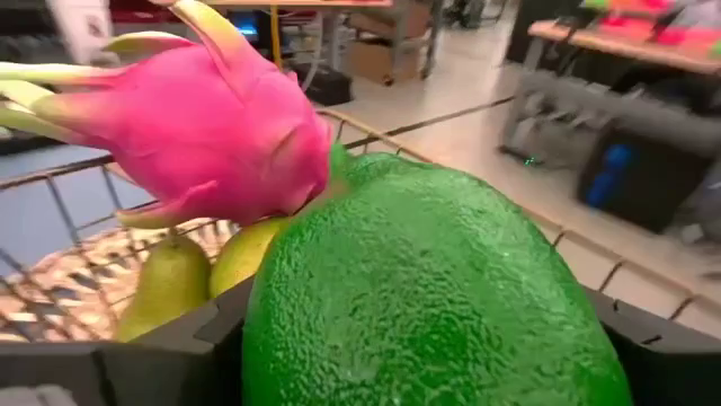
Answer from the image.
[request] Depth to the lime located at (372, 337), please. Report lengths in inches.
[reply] 2 inches.
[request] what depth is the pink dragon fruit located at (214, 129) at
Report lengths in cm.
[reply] 15 centimetres.
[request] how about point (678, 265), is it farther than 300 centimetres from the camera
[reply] No.
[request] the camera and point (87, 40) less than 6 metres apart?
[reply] Yes.
